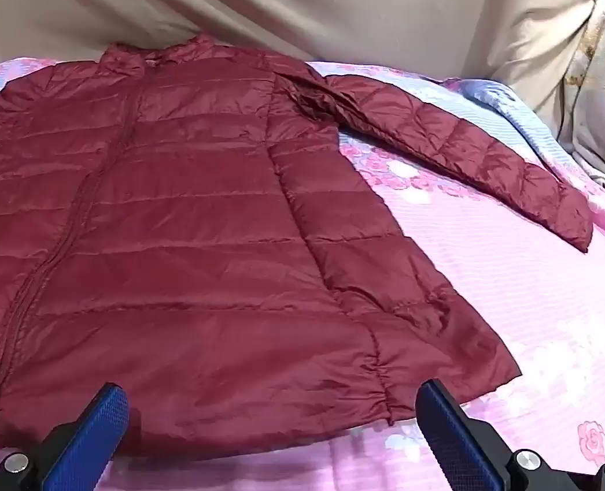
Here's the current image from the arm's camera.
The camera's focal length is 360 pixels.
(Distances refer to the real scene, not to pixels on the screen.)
Give me the direct distance from the point at (496, 53) to the point at (99, 187). Round it. Write numbers in words. Answer: seventy-nine centimetres
Quick sanity check: the point at (483, 210) more than 60 centimetres out from the camera? Write 1 for yes and 0 for no. Answer: 0
Would you say the point at (272, 401) is behind the point at (99, 187), depth-wise, from the camera's view? Write 1 for yes and 0 for no. Answer: 0
Which is further off, the point at (221, 18) or the point at (540, 343)? Answer: the point at (221, 18)
If I'm looking through this camera, how far away is the point at (70, 328)? Round it. Write numbers in words. Answer: eighteen centimetres
Give me the range from the camera to the point at (496, 53). Round it. Write numbers in words. Answer: sixty-two centimetres
Straight-line distance, the point at (70, 328) to the point at (272, 401)? Round it. Write numbers in words. Answer: thirteen centimetres
Judging from the image, how far is the point at (221, 18) from the point at (540, 343)? Round it. Write numbers in words. Answer: seventy centimetres
